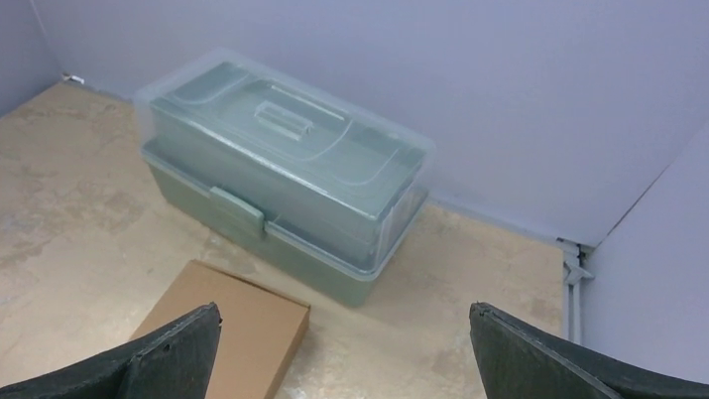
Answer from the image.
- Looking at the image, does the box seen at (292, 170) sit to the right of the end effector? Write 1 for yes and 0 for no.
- 0
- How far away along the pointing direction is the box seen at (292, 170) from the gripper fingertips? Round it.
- 33 centimeters ahead.
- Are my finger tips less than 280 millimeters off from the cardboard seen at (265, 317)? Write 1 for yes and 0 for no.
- 0
